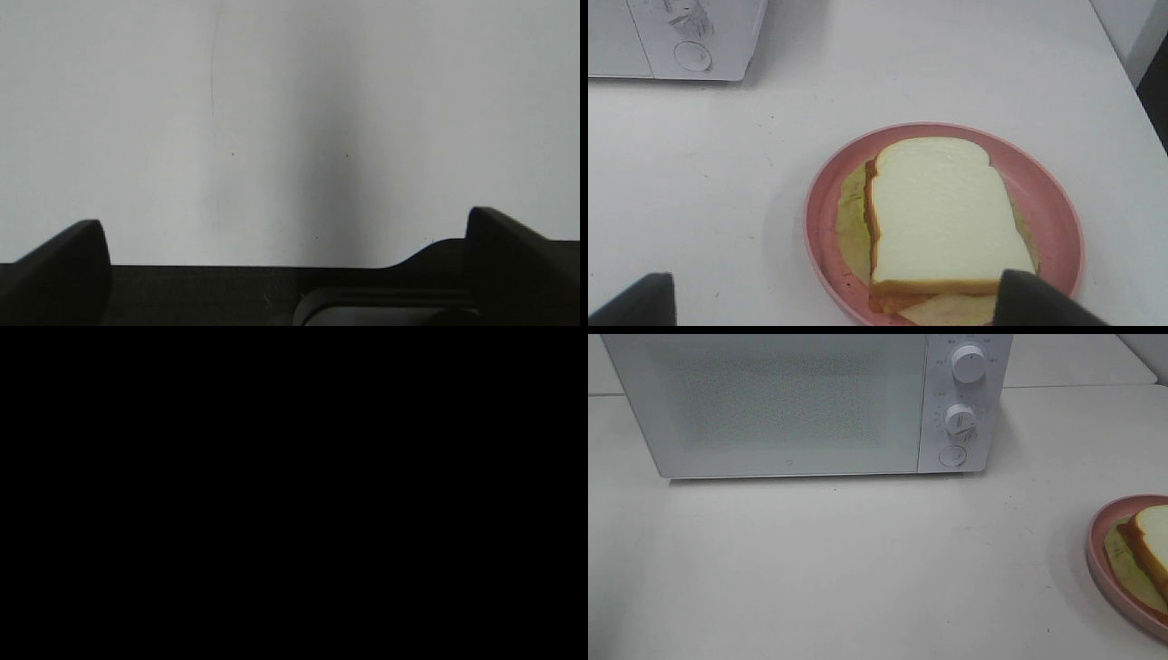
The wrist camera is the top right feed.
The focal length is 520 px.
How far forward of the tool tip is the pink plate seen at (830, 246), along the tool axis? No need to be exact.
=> approx. 10 inches
